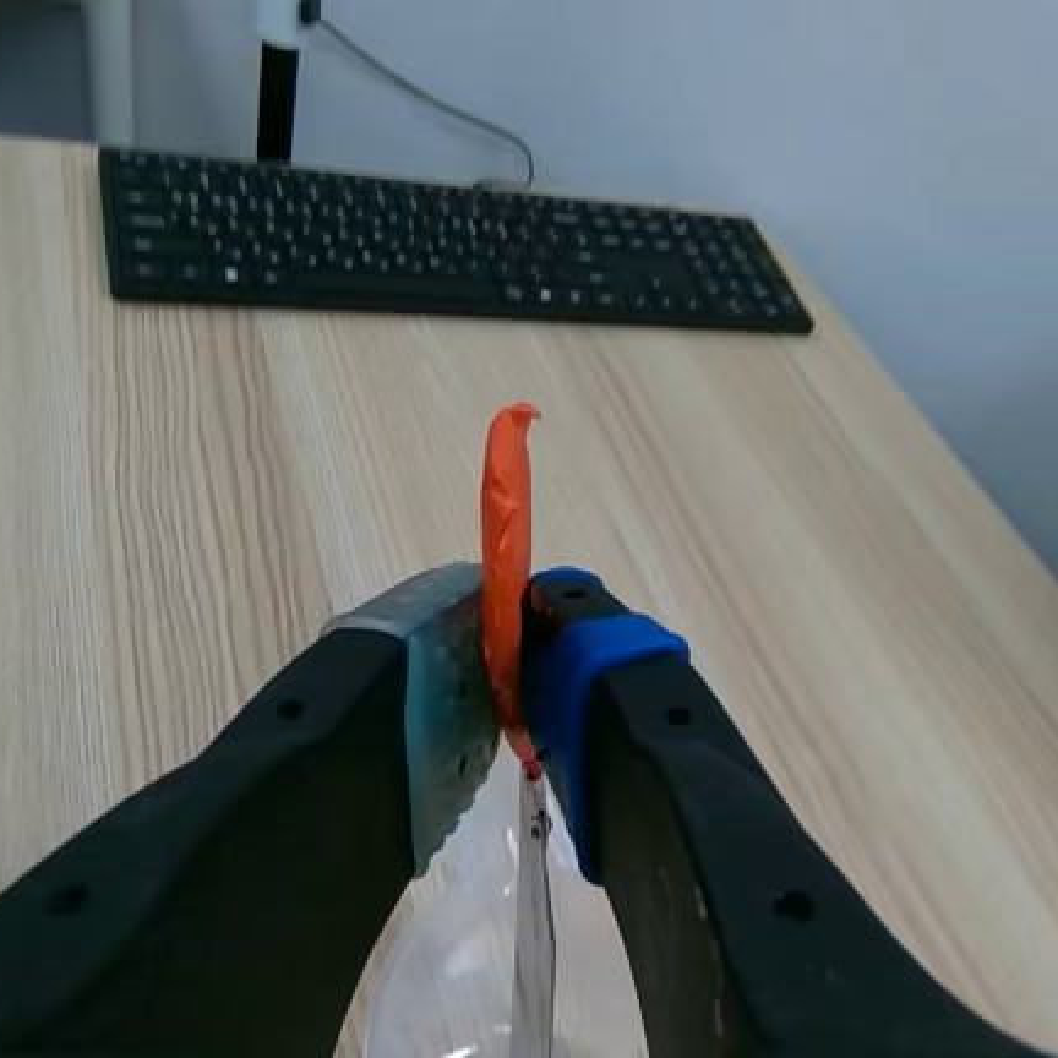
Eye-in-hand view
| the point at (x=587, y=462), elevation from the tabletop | 0cm. |
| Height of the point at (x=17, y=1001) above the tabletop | 24cm. |
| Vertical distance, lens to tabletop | 30cm. |
